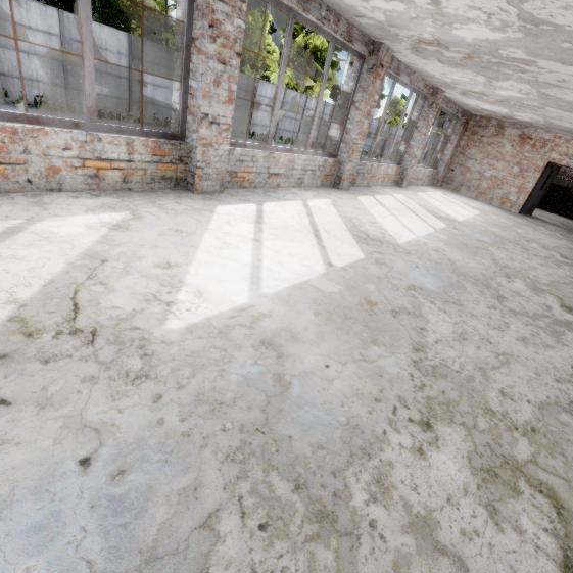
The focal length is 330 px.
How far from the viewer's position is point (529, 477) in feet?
6.26

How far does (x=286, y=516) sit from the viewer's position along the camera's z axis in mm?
1453

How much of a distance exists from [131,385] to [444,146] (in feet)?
54.1

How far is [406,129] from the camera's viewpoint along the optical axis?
11.4m

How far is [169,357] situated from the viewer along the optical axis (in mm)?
2149

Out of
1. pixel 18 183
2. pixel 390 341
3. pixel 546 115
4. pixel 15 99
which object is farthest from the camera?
pixel 15 99

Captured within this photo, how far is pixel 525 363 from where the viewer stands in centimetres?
308

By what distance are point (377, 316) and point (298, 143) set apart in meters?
27.9

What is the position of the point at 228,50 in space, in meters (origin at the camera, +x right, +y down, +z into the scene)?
(-0.79, -3.26, 4.68)

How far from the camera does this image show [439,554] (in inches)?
56.6

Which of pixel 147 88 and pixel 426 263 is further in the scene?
pixel 147 88

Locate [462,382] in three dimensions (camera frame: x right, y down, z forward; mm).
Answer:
(1450, 792, 2593)

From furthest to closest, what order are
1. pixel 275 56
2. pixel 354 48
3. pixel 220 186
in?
pixel 275 56 > pixel 354 48 > pixel 220 186

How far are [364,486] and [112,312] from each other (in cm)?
202

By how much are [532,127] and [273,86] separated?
57.3 feet

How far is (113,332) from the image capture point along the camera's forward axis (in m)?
2.25

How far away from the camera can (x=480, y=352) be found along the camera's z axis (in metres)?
3.06

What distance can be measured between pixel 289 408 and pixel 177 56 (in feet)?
16.9

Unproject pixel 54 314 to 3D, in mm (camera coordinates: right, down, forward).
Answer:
(-1553, 190, 2279)

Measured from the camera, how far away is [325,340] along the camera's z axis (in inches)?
106

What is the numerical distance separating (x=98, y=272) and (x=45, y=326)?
0.76 m

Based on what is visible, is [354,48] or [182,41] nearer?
[182,41]

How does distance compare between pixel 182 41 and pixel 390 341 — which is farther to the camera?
pixel 182 41
